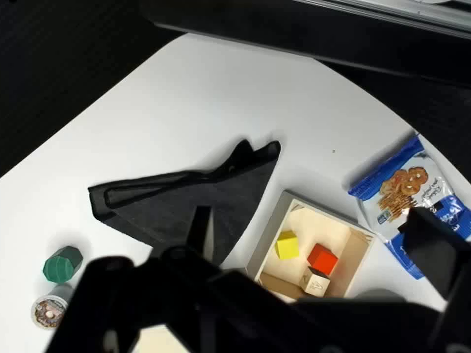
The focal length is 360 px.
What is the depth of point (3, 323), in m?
0.524
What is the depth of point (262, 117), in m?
0.515
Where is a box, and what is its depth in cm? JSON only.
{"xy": [320, 227], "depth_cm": 54.5}
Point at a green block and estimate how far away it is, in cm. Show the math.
Location: (63, 264)
Endpoints: (53, 254), (73, 275)
Apparent size = √((73 − 53)² + (275 − 254)²) = 29 px
Physical size ≈ 3.8 cm
Distance from the camera = focal length × physical size / apparent size = 360 × 3.8 / 29 = 47.2 cm
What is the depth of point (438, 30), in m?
0.503
